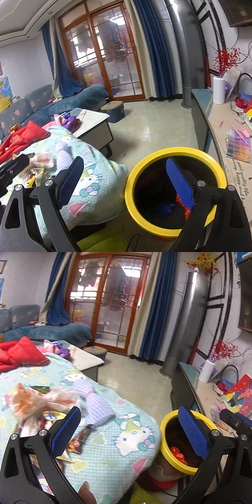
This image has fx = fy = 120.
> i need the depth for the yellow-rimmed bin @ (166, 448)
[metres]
0.276 m
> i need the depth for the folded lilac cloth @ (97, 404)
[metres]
0.263 m
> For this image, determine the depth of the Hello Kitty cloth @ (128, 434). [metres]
0.240 m
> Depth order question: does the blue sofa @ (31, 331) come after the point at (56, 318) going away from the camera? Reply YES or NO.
NO
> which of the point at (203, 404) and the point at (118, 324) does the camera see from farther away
The point at (118, 324)
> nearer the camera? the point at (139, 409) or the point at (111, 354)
The point at (139, 409)
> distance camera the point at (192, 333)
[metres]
1.488 m
